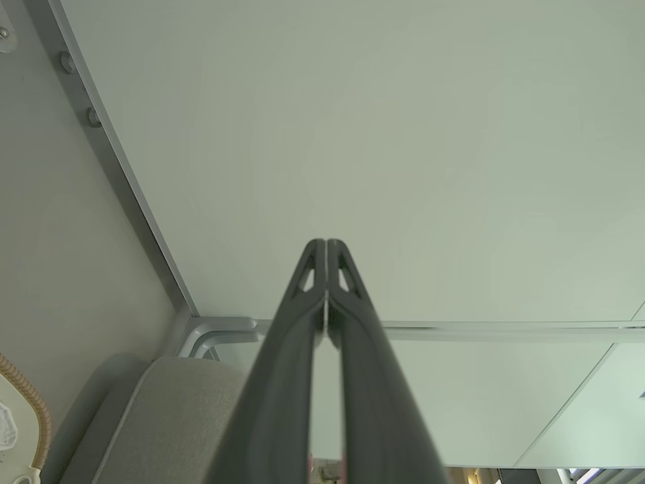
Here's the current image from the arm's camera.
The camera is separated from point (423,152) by 54.6 cm.
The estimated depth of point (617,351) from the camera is 82.9 cm.
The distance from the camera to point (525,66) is 44.9 cm.
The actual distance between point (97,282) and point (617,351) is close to 123.6 cm.
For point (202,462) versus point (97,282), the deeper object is point (97,282).
